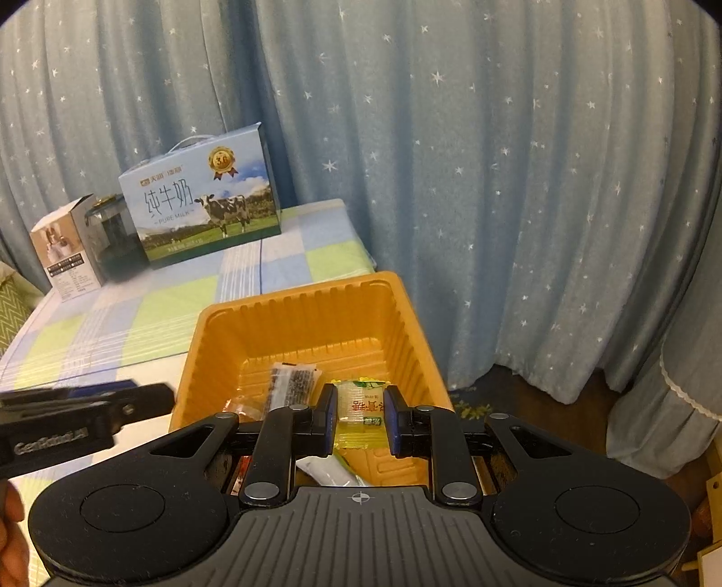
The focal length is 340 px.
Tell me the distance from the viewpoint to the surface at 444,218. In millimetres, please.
The depth is 762 millimetres.
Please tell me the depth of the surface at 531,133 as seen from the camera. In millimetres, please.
The camera is 647 millimetres from the surface at 531,133.
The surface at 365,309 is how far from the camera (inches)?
Looks like 14.1 inches.
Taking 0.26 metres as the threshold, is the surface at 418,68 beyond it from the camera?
Yep
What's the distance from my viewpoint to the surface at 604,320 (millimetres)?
Maybe 801 millimetres.
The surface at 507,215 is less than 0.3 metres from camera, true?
Nope
